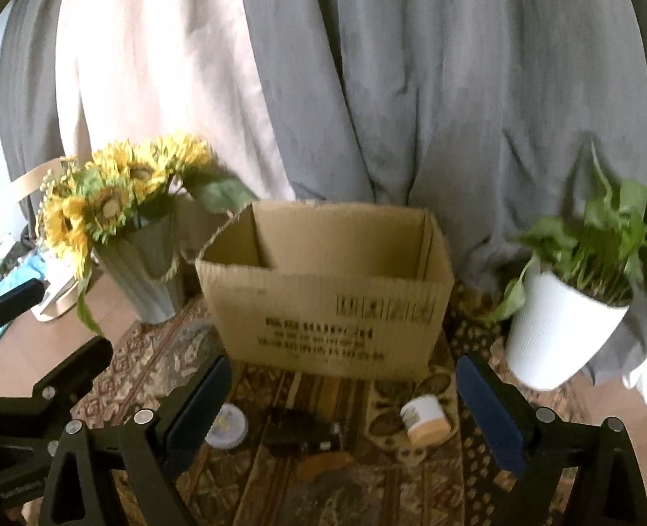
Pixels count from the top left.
depth from camera for the point at (314, 40)
In millimetres, please.

243

Find the distance between the round white lidded tin and the camera. In millimetres, please.

239

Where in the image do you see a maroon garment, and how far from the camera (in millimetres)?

no maroon garment visible

How far away from the viewer does the white potted plant sit in millimetres?

192

Please report the distance between the lens and the point at (368, 433). In millimetres, please.

248

What depth would a depth sensor at the camera report for the open cardboard box at (324, 298) in millimetres?

237

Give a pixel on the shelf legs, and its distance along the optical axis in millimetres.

not in frame

